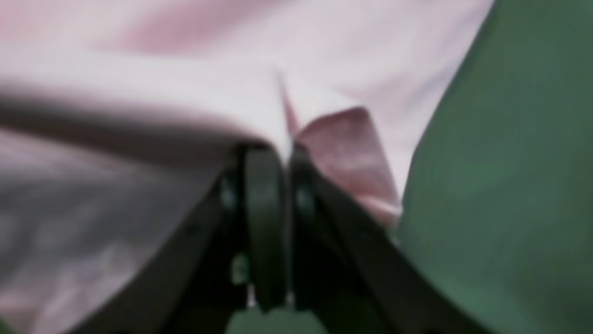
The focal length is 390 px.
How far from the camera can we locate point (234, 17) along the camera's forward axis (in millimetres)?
159

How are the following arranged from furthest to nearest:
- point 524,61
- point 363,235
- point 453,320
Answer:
point 524,61 → point 363,235 → point 453,320

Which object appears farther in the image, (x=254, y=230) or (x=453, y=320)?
(x=254, y=230)

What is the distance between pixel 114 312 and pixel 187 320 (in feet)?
0.040

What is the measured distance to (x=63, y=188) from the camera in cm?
14.3

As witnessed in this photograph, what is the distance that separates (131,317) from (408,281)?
0.156ft

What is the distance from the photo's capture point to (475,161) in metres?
0.210

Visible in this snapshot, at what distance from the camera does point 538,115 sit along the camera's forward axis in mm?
213

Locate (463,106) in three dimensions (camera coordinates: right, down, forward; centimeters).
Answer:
(8.4, -3.0, 20.4)

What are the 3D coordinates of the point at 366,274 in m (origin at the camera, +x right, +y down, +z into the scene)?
(0.013, 0.020, 0.070)

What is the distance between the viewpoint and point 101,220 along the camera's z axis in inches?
5.88

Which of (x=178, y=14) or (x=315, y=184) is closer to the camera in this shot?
(x=315, y=184)

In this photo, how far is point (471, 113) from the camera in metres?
0.205

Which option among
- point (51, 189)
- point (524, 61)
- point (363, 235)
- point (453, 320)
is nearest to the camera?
point (453, 320)

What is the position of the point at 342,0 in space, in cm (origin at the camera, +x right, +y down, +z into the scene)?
(1.9, -7.0, 17.4)

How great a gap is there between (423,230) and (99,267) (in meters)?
0.159

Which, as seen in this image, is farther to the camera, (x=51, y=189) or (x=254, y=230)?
(x=51, y=189)

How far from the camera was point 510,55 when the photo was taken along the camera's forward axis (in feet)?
0.670

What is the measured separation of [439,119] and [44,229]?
0.607ft

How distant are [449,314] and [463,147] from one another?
0.528 feet

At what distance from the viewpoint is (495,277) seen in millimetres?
222

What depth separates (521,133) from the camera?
0.213 m

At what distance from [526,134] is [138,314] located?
21.6 cm
